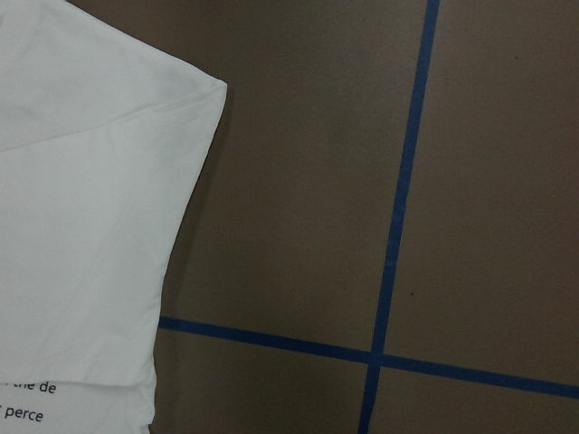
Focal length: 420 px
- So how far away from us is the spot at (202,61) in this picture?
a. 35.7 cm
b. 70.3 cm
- a
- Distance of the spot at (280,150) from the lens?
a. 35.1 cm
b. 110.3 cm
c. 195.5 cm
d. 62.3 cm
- a
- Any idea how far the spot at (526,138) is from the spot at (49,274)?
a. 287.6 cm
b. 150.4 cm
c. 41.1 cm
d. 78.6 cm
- c
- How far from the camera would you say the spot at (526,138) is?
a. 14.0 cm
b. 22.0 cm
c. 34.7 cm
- c
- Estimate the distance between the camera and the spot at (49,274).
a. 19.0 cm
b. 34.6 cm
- b
